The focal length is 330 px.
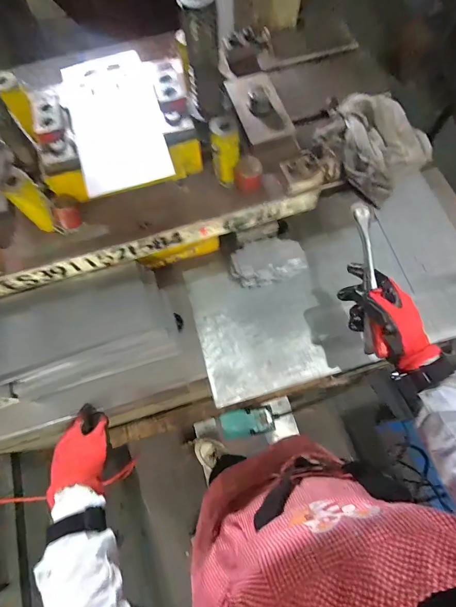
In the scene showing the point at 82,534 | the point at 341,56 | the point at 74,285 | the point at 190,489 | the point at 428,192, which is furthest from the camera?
the point at 190,489

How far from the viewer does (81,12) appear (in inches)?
70.83

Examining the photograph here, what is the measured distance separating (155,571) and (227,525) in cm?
118.9

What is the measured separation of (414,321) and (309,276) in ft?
0.745

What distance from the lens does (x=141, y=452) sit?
4.356ft

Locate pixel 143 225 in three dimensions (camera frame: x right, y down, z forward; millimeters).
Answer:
(-137, -126, 538)

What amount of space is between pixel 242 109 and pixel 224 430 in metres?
1.050

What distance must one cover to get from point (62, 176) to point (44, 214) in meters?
0.062

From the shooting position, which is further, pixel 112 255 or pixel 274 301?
pixel 274 301

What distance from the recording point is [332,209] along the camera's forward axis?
26.59 inches

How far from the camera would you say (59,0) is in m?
1.760

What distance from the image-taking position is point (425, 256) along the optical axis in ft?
2.034

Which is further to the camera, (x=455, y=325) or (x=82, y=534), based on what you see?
(x=455, y=325)

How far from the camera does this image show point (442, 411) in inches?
15.22

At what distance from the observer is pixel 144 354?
2.181 feet

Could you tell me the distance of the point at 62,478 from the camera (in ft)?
1.358

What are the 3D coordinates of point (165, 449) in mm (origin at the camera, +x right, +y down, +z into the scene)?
(-250, 587, 1330)

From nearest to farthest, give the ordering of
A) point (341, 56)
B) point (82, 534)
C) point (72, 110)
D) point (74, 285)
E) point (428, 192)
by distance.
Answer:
point (82, 534) → point (72, 110) → point (74, 285) → point (428, 192) → point (341, 56)

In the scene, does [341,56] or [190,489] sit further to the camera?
[190,489]

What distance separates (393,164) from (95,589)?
0.835 meters

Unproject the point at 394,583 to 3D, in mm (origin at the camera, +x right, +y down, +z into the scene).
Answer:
(101, 170, 200)

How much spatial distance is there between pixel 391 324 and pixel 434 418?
119 mm

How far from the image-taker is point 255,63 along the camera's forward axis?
64.1cm
